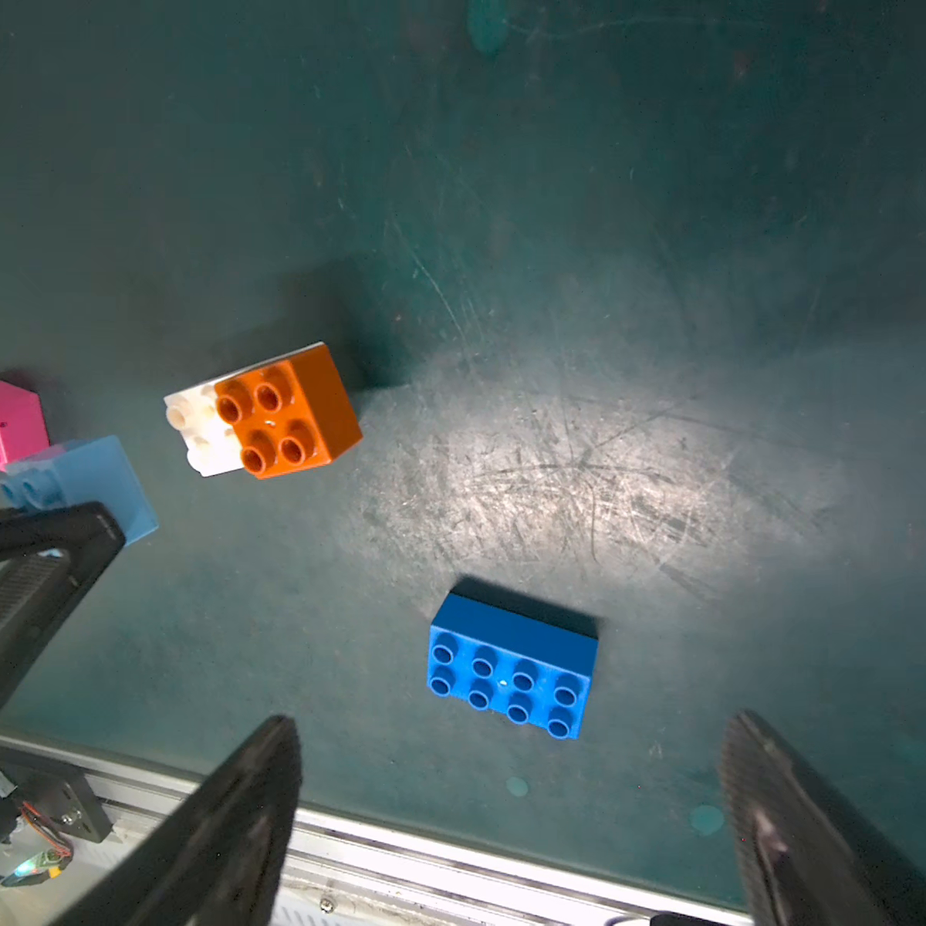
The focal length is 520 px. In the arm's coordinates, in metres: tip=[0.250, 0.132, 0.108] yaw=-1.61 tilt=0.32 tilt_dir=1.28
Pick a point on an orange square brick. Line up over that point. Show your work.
Orange square brick: pixel (288, 413)
Where the gripper would land: (583, 499)
Error right in the image ~ -0.086 m
Error up in the image ~ 0.034 m
Image right, in the arm's axes = (cos(yaw), sin(yaw)) = (cos(-1.61), sin(-1.61)) = (-0.039, -0.999)
Image up, in the arm's axes = (-sin(yaw), cos(yaw)) = (0.999, -0.039)
Move = error right * image right + error up * image up = -0.086 * (-0.039, -0.999) + 0.034 * (0.999, -0.039) = (0.037, 0.085) m
New position = tip + move = (0.250, 0.132) + (0.037, 0.085) = (0.287, 0.217) m
Length of the move = sqrt(0.037**2 + 0.085**2) = 0.093 m
Lined up before moving (within 0.02 m)? 0.093 >= 0.02, so no
